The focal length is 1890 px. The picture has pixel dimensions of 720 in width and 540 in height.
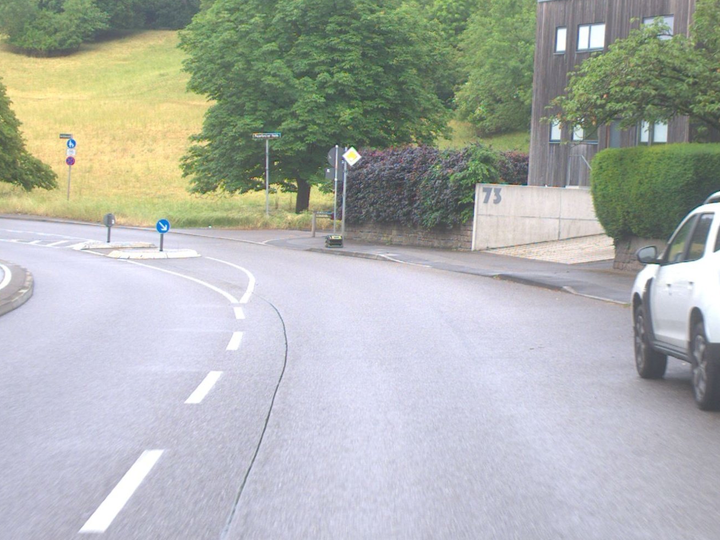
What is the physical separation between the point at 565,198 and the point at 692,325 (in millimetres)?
36659

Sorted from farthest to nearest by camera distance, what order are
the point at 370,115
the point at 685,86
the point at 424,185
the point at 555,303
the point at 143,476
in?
the point at 370,115, the point at 424,185, the point at 685,86, the point at 555,303, the point at 143,476

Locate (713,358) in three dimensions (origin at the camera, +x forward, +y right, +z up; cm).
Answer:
(1404, 263, -65)

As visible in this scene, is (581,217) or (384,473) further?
(581,217)

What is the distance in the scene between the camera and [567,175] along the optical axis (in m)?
60.5

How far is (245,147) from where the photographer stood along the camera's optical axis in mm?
79070

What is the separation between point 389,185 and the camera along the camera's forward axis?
58.8 m

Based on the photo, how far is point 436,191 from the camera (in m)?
54.4

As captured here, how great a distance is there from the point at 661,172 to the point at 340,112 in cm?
4104

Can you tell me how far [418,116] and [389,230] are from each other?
2128 cm

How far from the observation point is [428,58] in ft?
259

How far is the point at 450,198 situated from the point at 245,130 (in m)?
25.3

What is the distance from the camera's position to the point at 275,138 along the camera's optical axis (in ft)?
256

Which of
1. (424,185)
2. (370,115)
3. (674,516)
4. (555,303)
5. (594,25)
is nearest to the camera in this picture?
(674,516)

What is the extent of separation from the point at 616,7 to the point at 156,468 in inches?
1900

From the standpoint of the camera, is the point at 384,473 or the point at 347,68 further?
the point at 347,68

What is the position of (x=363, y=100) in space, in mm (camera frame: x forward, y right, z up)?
(77721, 147, 6958)

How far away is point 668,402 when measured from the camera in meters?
15.1

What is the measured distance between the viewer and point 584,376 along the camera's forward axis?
17.3 metres

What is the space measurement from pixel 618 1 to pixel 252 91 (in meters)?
25.2

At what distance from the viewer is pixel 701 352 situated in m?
15.2

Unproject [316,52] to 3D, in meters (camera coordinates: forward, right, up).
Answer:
(78.61, -1.83, 9.00)

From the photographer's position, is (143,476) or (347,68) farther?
(347,68)
